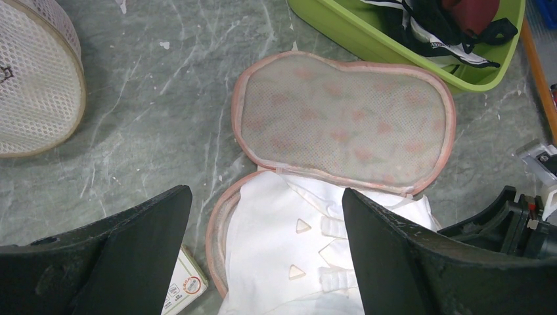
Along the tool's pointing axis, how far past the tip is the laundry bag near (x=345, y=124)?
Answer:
About 0.21 m along the axis.
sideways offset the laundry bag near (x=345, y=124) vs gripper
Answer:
Something like 0.10 m right.
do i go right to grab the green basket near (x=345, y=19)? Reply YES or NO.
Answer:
YES
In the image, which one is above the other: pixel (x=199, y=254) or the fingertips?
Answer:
In the image, the fingertips are above pixel (x=199, y=254).
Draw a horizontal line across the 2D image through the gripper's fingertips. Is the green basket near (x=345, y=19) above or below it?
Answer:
In the 2D image, the green basket near (x=345, y=19) is above the gripper's fingertips.
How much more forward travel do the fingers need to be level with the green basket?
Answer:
Estimated 0.28 m.
